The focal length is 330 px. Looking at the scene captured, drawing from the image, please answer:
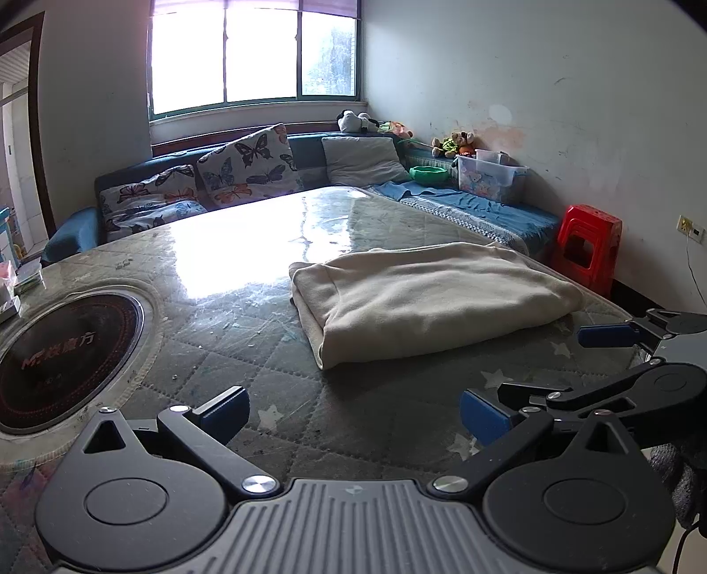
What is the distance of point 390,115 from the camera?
2582 mm

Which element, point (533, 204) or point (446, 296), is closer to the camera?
point (446, 296)

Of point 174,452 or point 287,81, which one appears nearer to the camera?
point 174,452

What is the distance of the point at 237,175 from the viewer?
1.777 m

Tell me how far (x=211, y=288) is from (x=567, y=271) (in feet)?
5.540

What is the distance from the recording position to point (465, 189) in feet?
6.367

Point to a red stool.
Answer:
(588,245)

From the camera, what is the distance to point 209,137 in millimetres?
2046

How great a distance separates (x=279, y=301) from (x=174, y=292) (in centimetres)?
13.2

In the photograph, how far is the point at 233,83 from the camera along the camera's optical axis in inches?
85.42

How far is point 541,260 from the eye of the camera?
1.496 meters

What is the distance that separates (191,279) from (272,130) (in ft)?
6.110

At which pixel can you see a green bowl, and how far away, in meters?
(427, 175), 2.004 meters

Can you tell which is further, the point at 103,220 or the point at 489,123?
the point at 489,123

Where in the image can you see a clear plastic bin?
(491, 179)

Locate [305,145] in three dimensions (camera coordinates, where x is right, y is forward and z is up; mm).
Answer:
(-338, 2027, 1135)

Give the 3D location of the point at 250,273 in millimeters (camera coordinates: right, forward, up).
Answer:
(-118, 359, 44)

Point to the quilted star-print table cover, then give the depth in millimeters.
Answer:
[274, 380], 219 millimeters

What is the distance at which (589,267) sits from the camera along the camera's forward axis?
4.472 ft

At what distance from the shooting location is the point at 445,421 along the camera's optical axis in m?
0.190

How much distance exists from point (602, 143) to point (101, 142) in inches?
114.96

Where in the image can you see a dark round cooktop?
(66, 353)

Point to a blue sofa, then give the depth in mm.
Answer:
(486, 208), 1667 mm
